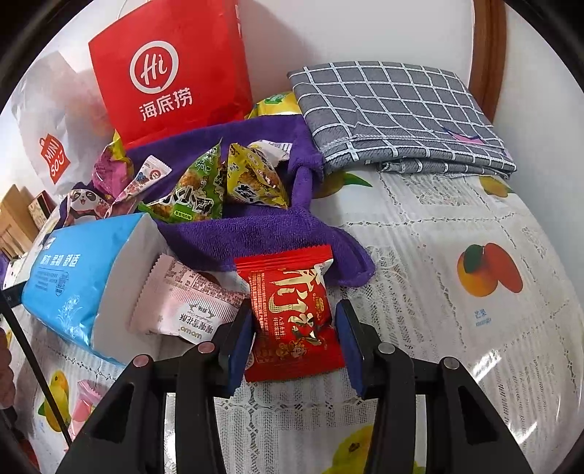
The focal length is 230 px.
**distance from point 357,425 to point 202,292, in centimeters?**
approximately 10.6 cm

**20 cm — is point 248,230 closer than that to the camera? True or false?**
true

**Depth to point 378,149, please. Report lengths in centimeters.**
approximately 19.1 cm

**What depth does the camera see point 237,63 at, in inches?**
approximately 8.7 in

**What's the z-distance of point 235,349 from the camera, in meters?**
approximately 0.077 m

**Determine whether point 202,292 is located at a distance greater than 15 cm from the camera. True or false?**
false

